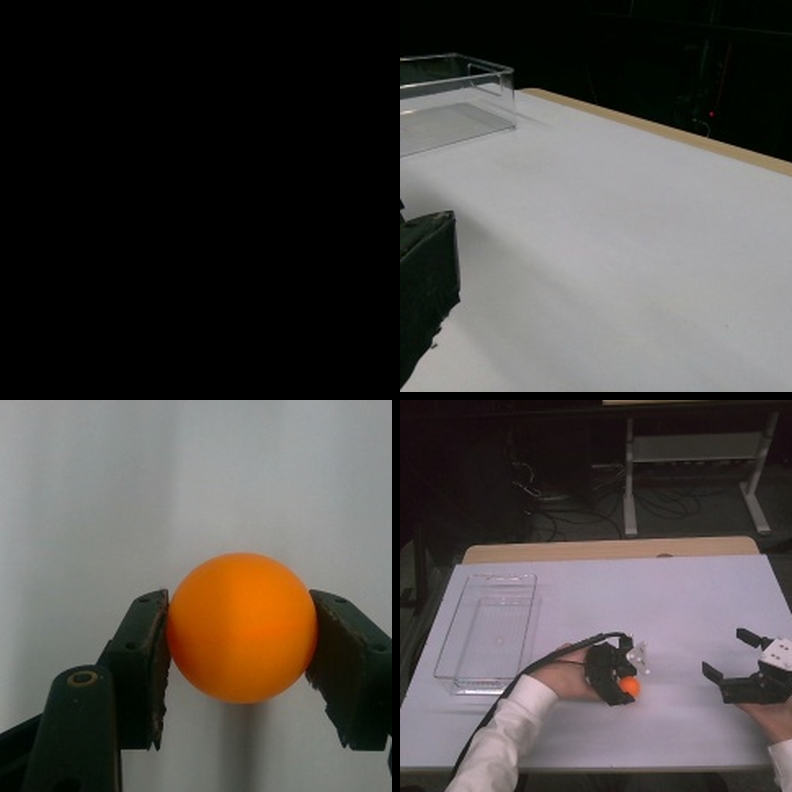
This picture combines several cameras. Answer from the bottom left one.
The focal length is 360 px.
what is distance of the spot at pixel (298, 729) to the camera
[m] About 0.136 m.
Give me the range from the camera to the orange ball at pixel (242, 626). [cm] I'd say 7.2 cm.
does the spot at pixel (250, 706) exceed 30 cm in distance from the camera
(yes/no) no
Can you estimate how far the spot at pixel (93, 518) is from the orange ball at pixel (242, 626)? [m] 0.104 m or so.
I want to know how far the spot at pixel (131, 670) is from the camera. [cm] 6.6 cm, roughly.
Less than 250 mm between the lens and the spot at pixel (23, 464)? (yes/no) yes
